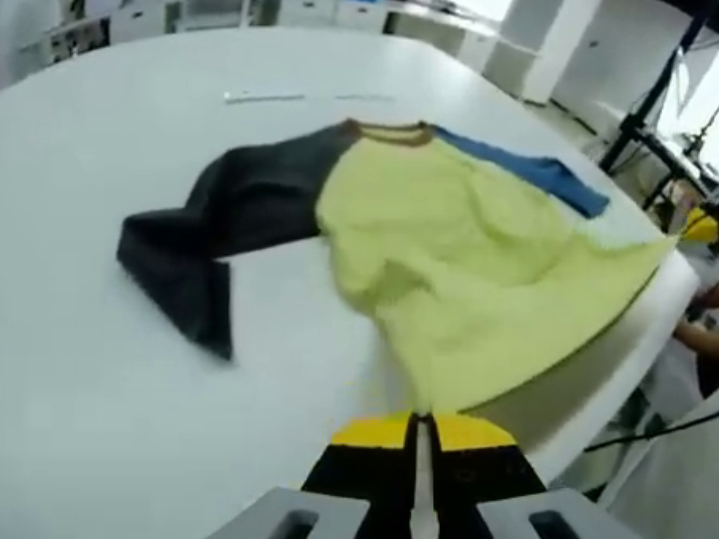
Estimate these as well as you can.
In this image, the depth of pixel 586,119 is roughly 361.8 centimetres.
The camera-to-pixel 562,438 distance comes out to 20.0 centimetres.
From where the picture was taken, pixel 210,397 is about 18.8 centimetres away.
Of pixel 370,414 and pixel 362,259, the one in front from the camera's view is pixel 370,414.
